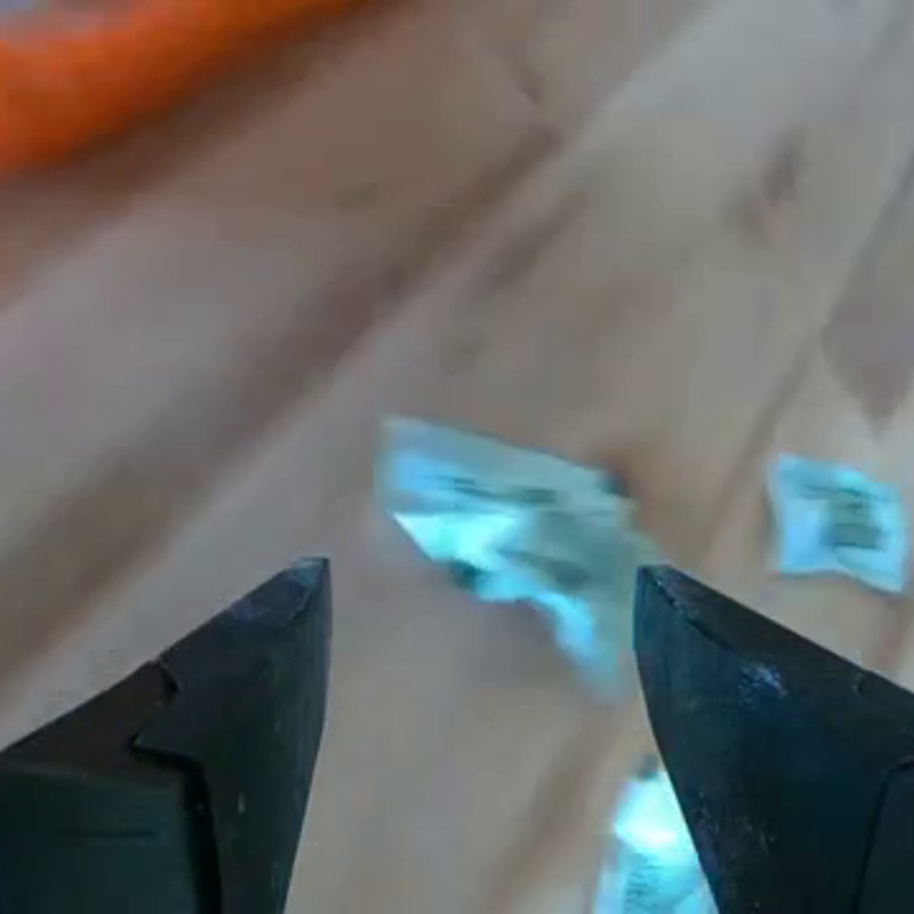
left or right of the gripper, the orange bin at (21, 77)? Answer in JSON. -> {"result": "left"}
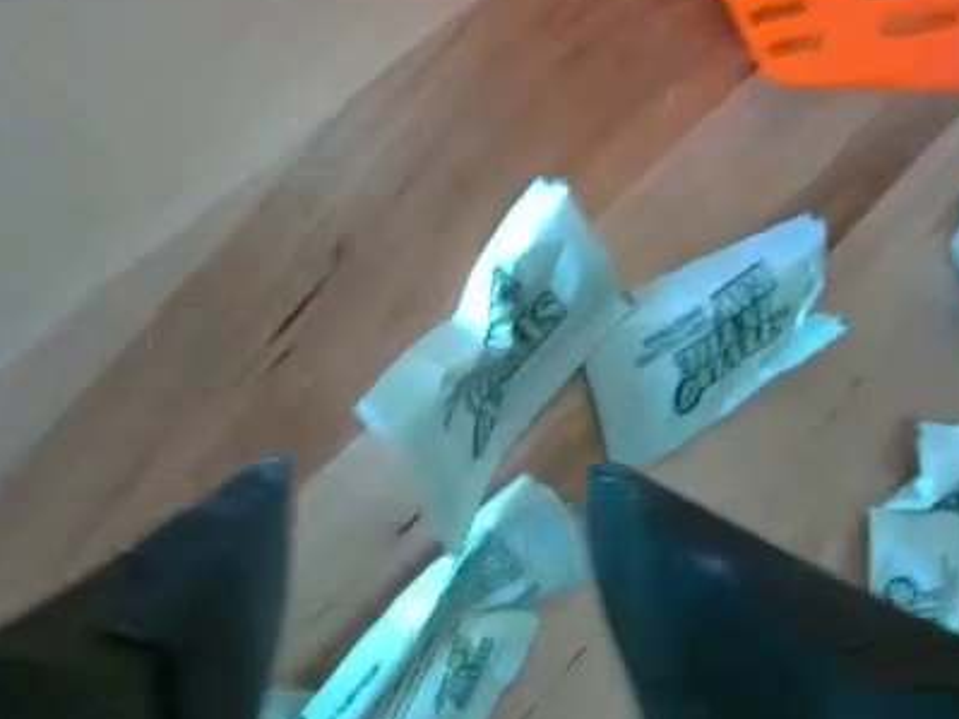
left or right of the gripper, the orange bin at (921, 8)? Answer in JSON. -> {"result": "right"}
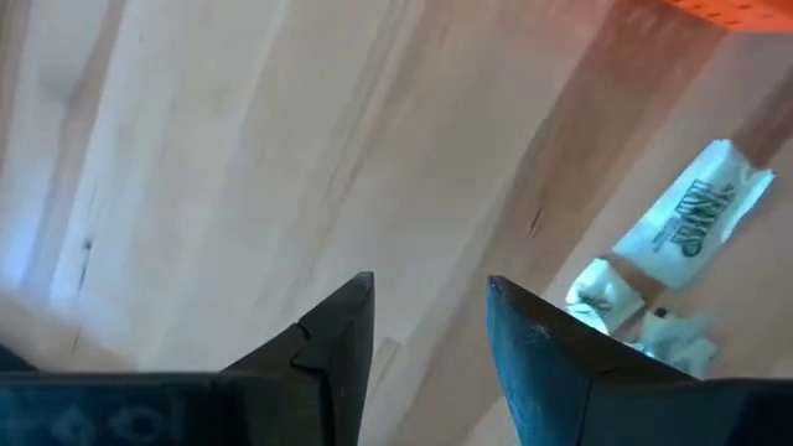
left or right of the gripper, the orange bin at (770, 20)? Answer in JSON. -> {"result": "right"}
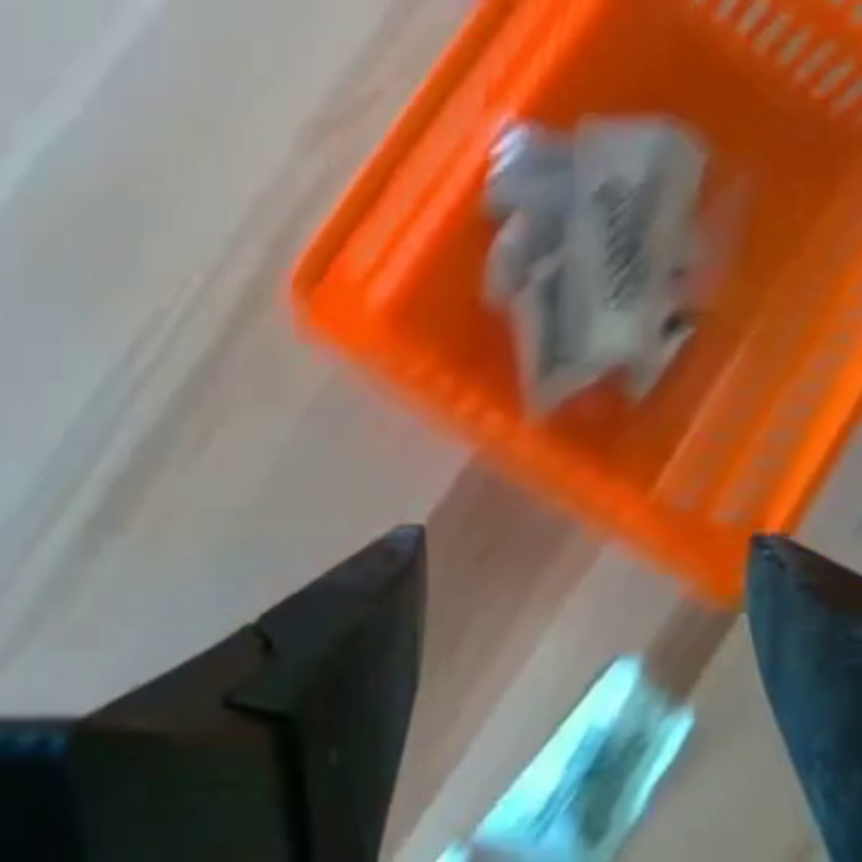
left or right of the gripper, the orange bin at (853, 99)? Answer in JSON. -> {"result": "right"}
